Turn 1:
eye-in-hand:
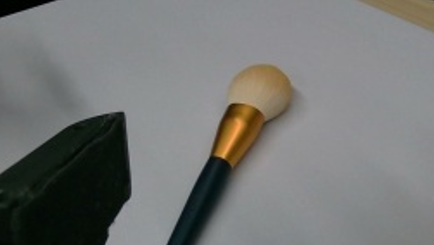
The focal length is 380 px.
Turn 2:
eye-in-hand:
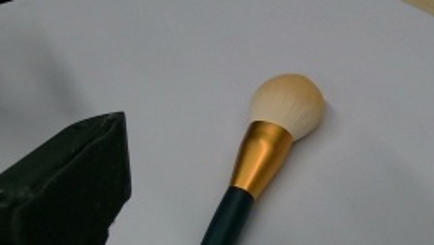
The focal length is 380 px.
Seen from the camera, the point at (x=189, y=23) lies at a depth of 36cm.
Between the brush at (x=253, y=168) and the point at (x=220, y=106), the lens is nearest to the brush at (x=253, y=168).
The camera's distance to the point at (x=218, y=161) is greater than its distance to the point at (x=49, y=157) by 18cm.
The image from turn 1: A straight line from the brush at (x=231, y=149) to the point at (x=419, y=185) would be 12cm long.
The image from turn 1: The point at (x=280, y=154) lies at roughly 26cm from the camera.
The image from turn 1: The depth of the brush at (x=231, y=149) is 25cm.
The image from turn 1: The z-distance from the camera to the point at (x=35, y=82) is 37cm.
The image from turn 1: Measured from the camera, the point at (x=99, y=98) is 34cm away.
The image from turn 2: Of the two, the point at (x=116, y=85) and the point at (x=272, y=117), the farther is the point at (x=116, y=85).
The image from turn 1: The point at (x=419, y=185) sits 22cm from the camera.
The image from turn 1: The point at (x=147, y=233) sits 24cm from the camera.
